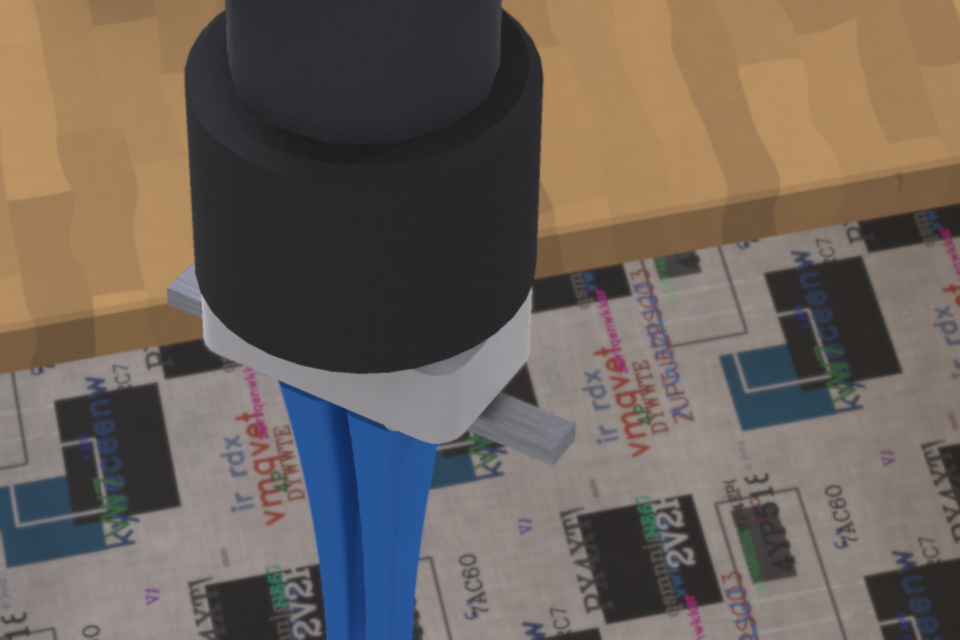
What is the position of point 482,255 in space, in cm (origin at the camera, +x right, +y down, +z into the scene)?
(0.1, -1.3, 65.7)

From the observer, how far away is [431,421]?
68.3 cm

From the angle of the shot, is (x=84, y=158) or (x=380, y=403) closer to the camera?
(x=380, y=403)

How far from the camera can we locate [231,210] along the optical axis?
0.651 meters

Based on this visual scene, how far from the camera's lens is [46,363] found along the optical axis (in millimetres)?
1173

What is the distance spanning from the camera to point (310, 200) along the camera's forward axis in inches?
25.07

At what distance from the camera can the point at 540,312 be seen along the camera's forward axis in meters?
2.260

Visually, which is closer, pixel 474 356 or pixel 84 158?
pixel 474 356

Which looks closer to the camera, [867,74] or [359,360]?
[359,360]

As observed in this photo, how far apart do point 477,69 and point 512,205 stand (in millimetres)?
32

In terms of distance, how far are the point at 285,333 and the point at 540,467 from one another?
1.528m

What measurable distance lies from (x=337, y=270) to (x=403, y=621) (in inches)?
5.63

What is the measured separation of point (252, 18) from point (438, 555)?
1.532 m

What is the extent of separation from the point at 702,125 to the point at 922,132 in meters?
0.083

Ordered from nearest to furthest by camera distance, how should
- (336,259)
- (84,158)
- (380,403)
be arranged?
(336,259) → (380,403) → (84,158)

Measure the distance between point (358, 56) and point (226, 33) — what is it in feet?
0.138

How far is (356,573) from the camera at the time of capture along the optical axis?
759 mm

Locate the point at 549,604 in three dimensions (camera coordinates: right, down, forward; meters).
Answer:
(0.046, 0.190, 2.125)

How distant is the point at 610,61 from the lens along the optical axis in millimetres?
1220

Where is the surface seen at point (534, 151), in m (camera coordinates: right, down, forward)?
(0.011, -0.035, 0.661)

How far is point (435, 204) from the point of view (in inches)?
25.20

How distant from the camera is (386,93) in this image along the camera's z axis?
62.9 centimetres

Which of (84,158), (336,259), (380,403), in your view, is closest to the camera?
(336,259)
